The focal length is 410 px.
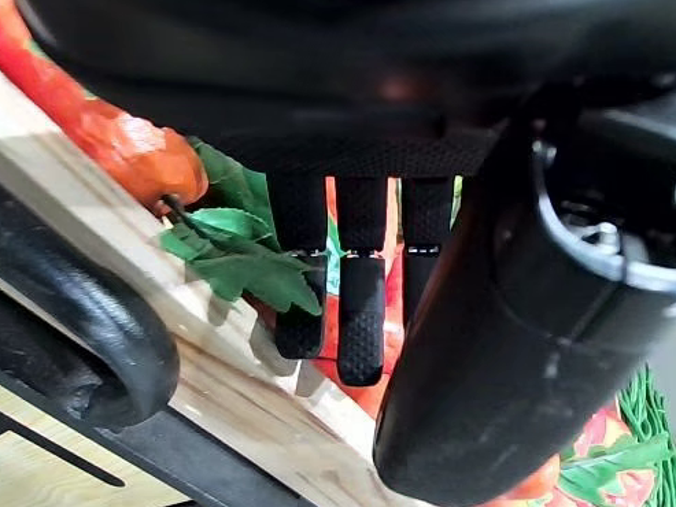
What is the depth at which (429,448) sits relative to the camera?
84 millimetres

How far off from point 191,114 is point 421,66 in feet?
0.104

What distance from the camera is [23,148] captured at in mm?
102

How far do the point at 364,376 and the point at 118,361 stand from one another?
2.52 inches

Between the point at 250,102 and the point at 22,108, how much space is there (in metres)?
0.077

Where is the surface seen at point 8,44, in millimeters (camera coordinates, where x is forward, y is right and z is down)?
(118, -80, -51)

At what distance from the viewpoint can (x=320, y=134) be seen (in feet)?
0.212

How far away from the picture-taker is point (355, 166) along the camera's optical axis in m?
0.076

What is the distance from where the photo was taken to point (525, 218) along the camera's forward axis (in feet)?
0.160

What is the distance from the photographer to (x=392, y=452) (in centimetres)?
9.4

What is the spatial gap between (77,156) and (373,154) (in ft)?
0.250

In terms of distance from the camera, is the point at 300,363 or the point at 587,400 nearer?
the point at 587,400

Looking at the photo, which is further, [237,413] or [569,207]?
[237,413]

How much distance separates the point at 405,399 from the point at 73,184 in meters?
0.089

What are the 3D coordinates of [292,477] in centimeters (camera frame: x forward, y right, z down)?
(16.3, -1.8, 8.9)

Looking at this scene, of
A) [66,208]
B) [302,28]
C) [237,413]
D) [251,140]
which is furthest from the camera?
[237,413]

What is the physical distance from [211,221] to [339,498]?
121 mm

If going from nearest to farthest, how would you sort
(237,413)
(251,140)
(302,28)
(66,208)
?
(302,28), (251,140), (66,208), (237,413)

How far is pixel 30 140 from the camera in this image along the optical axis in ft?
0.340

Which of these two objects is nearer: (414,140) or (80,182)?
(414,140)

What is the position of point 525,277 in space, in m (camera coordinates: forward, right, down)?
(0.050, 0.024, 0.003)

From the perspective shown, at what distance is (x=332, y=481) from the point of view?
15.9 centimetres

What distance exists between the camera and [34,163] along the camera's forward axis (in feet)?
0.335
